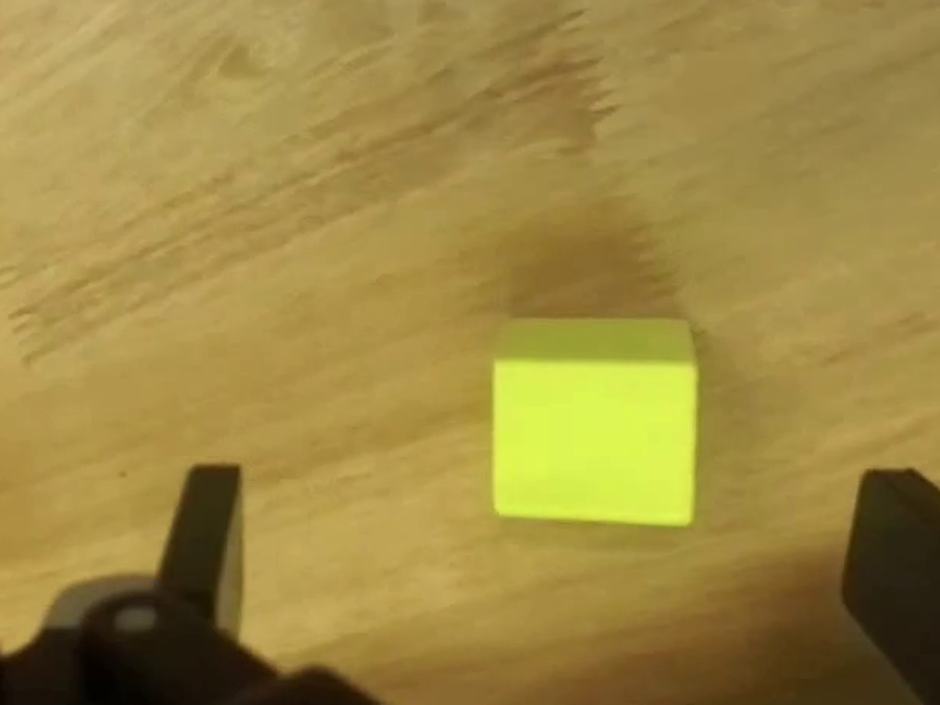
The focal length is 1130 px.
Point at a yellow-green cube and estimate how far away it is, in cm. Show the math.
Pixel: (591, 374)
Edge pixels: (493, 422), (696, 422)
Size in pixels = 696 - 493 = 203 px
Real size ≈ 3.4 cm
Distance = focal length · real size / size in pixels = 1130 · 3.4 / 203 = 18.9 cm
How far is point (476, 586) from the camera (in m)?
0.232
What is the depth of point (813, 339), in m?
0.211
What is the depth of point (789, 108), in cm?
20.7
